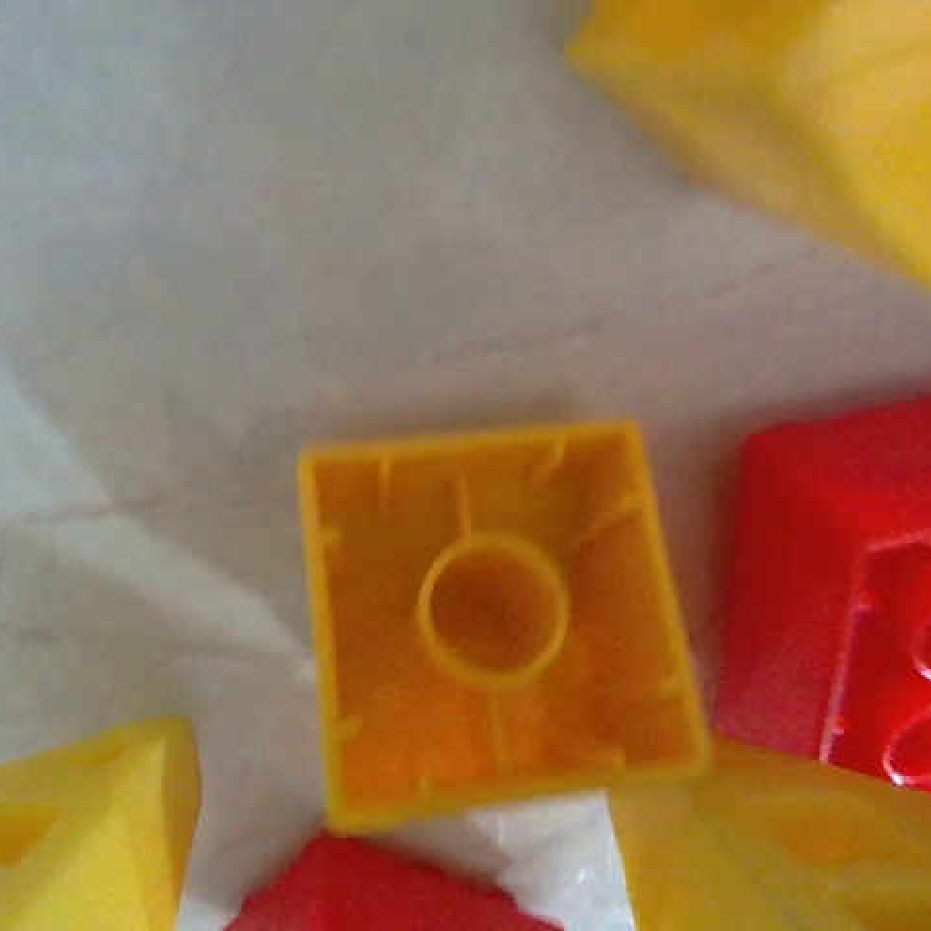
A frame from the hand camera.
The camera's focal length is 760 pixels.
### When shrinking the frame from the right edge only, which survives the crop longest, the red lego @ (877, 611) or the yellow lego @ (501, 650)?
the yellow lego

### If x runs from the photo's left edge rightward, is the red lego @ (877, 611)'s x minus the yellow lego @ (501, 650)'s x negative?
no

